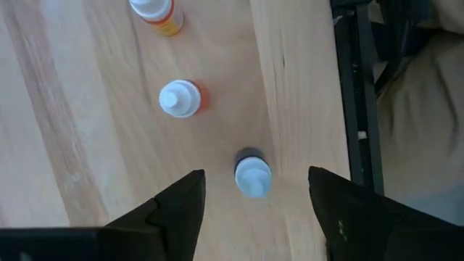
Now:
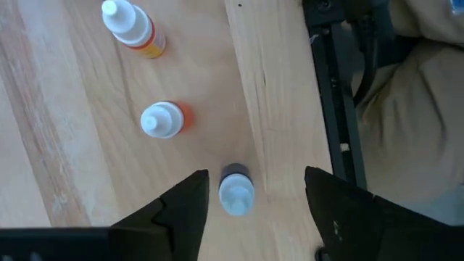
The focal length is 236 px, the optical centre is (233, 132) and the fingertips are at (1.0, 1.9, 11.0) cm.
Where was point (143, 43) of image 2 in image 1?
[161, 18]
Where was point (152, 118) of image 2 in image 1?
[172, 95]
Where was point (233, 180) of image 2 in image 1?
[250, 163]
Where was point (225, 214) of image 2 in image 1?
[242, 195]
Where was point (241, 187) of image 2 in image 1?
[257, 169]
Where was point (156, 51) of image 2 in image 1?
[174, 28]
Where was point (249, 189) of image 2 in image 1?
[265, 171]
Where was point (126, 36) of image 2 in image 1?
[144, 9]
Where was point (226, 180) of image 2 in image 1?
[242, 162]
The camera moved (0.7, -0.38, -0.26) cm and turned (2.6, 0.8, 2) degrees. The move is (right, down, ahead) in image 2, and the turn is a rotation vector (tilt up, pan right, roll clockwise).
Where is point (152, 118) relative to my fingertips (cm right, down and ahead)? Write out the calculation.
Same point in image 1: (172, 95)
Lens distortion: small
Without the rotation = (172, 95) rotated by (-2.6, -0.8, -2) degrees = (168, 108)
Shift in x = 168 - 152 = 16 px
Pixels from centre = 168 - 233 = -65 px
Depth = (focal length * move right - pixels from centre * move ahead) / shift = (236 * 0.7 - (-65) * (-0.26)) / 16 = (165.2 - 16.9) / 16 = 148.3 / 16 = 9.3 cm
Right of the camera = (x - centre x) * depth / focal length = (152 - 233) * 9.3 / 236 = -3.2 cm
Down from the camera = (y - centre y) * depth / focal length = (118 - 132) * 9.3 / 236 = -0.6 cm
From the fingertips = (right, down, depth) - fingertips = (-3.2, -0.6, 9.3) - (1.0, 1.9, 11.0) = (-4.2, -2.5, -1.7) cm
Would closing now pinch that exact spot? no
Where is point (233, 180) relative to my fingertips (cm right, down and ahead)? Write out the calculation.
Same point in image 1: (250, 163)
Lens distortion: small
Without the rotation = (250, 163) rotated by (-2.6, -0.8, -2) degrees = (248, 173)
Shift in x = 248 - 233 = 15 px
Pixels from centre = 248 - 233 = 15 px
Depth = (focal length * move right - pixels from centre * move ahead) / shift = (236 * 0.7 - 15 * (-0.26)) / 15 = (165.2 - (-3.9)) / 15 = 169.1 / 15 = 11.3 cm
Right of the camera = (x - centre x) * depth / focal length = (233 - 233) * 11.3 / 236 = 0.0 cm
Down from the camera = (y - centre y) * depth / focal length = (180 - 132) * 11.3 / 236 = 2.3 cm
From the fingertips = (right, down, depth) - fingertips = (0.0, 2.3, 11.3) - (1.0, 1.9, 11.0) = (-1.0, 0.4, 0.3) cm
Would closing now pinch that exact spot? yes
